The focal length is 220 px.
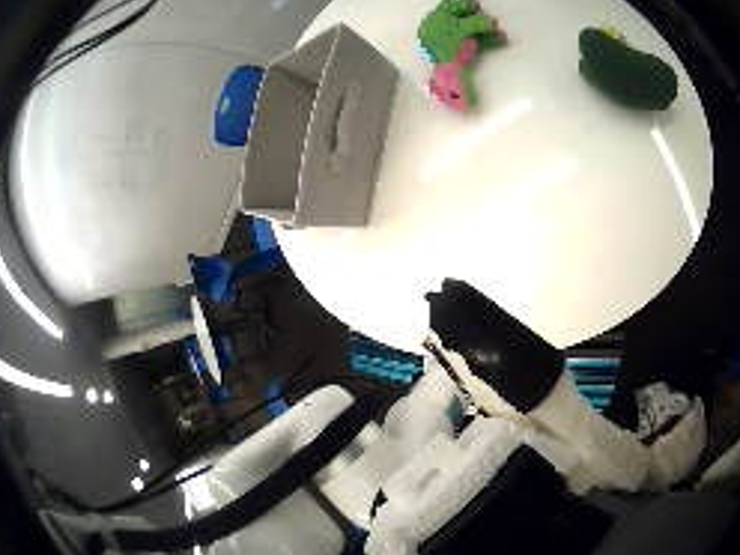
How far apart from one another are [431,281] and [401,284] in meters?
0.059

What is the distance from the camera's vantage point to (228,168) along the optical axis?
2329 mm

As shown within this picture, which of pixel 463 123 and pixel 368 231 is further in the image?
pixel 368 231

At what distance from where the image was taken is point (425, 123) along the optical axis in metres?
0.331

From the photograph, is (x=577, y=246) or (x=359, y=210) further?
(x=359, y=210)

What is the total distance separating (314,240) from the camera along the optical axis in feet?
1.788

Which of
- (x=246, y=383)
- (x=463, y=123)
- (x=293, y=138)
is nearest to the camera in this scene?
(x=463, y=123)

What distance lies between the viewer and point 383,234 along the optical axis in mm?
414

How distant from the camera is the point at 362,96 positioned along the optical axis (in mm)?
308

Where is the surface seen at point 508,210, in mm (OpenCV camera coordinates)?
(189, -96, 272)

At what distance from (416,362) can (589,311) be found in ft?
1.188

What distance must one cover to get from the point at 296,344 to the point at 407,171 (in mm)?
2319

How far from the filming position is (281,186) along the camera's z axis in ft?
1.633

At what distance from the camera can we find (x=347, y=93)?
0.287 m

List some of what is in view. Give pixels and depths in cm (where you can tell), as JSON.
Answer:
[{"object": "round white table", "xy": [508, 198], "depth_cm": 27.0}, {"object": "open grey box container", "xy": [329, 129], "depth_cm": 29.4}, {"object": "dark green soft toy", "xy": [628, 70]}]

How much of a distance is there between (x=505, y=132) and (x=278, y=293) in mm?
2524

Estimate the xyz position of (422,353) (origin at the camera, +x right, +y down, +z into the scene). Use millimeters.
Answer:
(95, 139, 389)

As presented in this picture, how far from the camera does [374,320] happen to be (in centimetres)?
45.5
